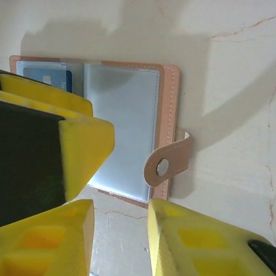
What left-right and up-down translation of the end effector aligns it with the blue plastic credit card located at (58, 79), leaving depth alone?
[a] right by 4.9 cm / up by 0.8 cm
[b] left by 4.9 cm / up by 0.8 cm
[b]
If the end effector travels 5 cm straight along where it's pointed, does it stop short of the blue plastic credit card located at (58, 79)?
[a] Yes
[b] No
[a]
